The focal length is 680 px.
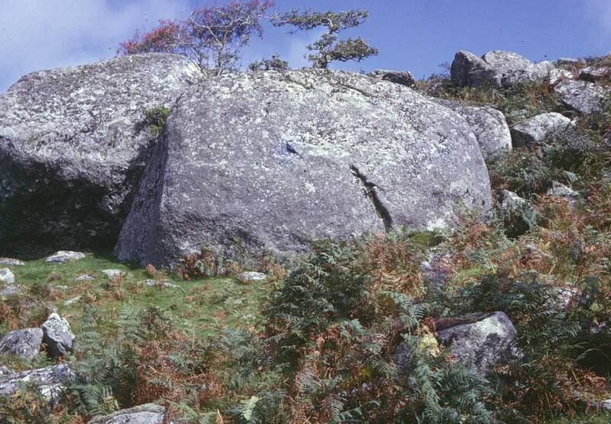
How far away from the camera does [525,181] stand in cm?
1784

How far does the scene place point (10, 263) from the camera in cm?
1740

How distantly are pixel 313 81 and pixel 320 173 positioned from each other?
3.28m

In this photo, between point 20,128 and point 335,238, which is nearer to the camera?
point 335,238

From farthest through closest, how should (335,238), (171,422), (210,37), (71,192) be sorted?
(210,37) → (71,192) → (335,238) → (171,422)

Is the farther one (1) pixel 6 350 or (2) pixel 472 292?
(1) pixel 6 350

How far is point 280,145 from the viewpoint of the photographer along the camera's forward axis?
53.2 feet

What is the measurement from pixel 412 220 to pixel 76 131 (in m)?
9.33

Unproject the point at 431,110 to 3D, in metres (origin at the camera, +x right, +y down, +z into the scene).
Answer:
(3.33, -2.69, 17.87)

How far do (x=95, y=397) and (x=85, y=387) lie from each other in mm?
195

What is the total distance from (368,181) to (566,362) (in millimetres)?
8388

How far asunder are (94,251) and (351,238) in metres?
7.40

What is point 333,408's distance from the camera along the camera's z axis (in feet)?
24.9

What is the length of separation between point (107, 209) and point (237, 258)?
5.03 m

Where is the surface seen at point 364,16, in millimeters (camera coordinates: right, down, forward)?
(2663, -8851, 30534)

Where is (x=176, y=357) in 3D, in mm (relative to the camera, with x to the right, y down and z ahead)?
(-1655, 1872, 8852)

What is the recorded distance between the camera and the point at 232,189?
15.7 metres

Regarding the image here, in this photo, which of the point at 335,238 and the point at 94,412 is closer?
the point at 94,412

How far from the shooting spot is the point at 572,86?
23.7m

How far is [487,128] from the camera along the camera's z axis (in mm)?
20835

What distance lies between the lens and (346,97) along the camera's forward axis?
1758cm

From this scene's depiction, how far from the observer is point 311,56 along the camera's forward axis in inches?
1139

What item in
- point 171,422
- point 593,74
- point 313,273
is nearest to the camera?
point 171,422
